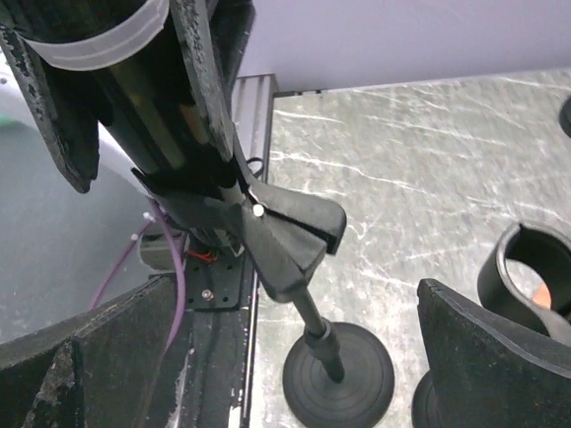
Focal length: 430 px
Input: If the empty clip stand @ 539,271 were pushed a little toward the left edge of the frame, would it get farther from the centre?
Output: No
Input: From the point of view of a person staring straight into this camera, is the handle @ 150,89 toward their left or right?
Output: Right
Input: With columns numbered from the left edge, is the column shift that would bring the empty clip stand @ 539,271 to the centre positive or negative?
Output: Negative
